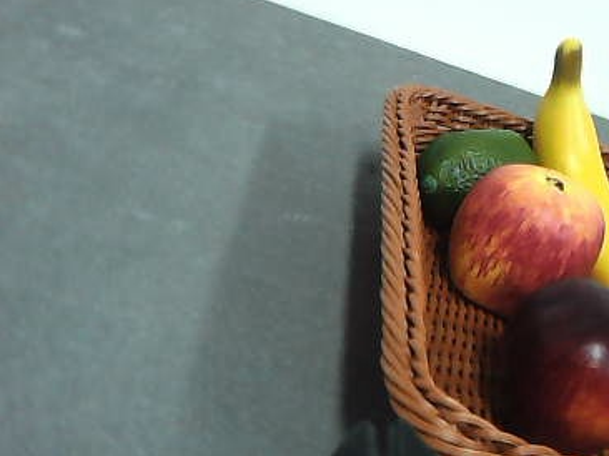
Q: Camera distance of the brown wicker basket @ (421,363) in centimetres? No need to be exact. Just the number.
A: 23
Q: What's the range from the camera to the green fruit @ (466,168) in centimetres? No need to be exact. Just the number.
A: 39
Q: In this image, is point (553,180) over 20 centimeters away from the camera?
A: yep
